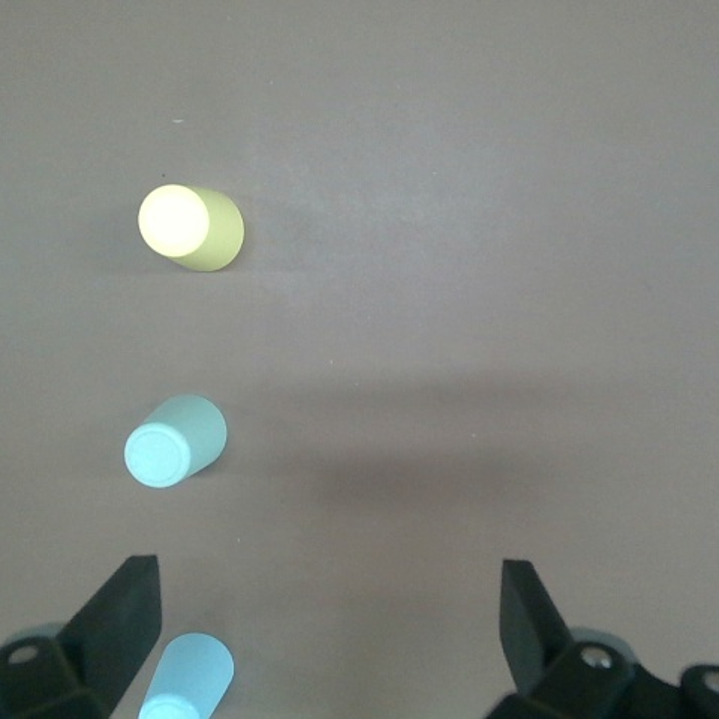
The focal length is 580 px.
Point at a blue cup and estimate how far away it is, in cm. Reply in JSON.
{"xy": [180, 438], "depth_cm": 48.2}
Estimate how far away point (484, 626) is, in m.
0.591
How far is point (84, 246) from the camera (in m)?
0.544
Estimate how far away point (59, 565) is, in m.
0.586
